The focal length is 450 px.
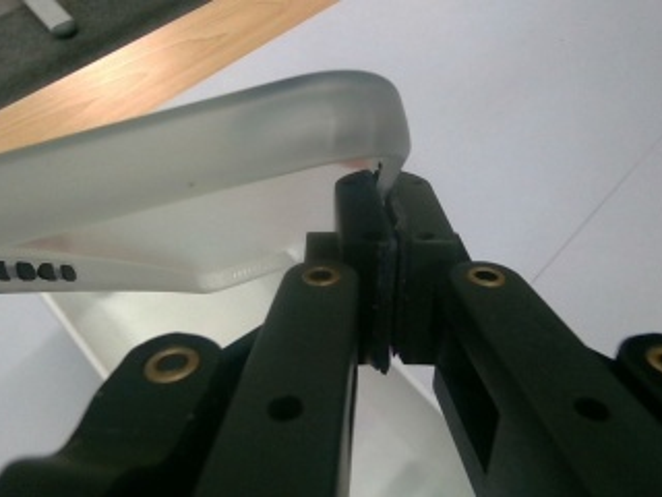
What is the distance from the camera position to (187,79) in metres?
0.406

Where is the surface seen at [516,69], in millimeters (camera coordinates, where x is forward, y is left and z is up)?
(402, -169, 163)

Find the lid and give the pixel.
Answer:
[166,164]

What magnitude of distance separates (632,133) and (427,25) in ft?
0.680

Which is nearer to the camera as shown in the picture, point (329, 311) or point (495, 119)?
point (329, 311)

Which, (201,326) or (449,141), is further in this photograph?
(449,141)

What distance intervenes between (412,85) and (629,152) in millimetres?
191

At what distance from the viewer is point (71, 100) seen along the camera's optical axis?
1.247ft

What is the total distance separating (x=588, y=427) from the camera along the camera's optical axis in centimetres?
5.0

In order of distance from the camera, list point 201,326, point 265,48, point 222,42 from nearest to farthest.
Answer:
point 201,326 → point 265,48 → point 222,42

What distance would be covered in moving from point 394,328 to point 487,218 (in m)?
0.266

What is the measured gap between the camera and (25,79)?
123.0cm

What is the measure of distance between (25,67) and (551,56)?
4.501ft

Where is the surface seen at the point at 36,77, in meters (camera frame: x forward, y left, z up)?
(1.235, 0.796, 0.461)

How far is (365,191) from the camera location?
0.350 ft

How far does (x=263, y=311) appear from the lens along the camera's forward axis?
0.963 feet

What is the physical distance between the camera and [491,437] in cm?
6.7

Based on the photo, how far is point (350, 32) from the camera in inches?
16.29
